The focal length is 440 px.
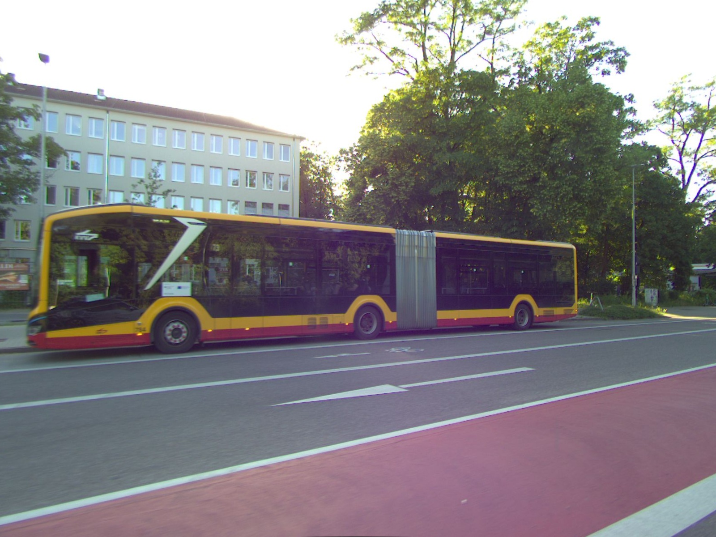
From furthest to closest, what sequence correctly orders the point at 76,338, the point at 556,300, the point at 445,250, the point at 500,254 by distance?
the point at 556,300 > the point at 500,254 > the point at 445,250 > the point at 76,338

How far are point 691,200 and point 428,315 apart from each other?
39198 mm

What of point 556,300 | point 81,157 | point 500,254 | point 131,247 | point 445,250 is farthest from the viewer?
point 81,157

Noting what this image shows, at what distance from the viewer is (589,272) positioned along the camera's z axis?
133ft

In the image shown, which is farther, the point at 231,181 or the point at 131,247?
the point at 231,181

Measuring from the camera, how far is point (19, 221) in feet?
128

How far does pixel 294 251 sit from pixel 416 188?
46.1 feet

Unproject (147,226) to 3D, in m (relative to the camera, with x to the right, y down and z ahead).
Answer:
(-4.64, -0.90, 9.70)

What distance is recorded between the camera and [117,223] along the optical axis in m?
9.34

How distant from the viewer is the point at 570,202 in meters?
21.5

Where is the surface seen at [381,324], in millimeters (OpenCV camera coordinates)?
(708, 1574, 12925)

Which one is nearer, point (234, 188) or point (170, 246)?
point (170, 246)

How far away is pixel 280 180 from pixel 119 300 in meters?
40.7

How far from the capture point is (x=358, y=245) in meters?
12.7

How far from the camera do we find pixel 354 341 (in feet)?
37.1

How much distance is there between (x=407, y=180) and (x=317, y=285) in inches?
492

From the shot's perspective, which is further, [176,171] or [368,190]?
[176,171]

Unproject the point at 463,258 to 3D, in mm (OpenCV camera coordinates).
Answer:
(4244, -381, 17626)

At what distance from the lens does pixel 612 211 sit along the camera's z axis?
32548 millimetres

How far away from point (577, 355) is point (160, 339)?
29.0ft

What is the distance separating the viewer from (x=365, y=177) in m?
23.1

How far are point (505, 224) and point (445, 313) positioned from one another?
39.9 ft

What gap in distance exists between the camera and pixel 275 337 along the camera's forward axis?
41.0 feet
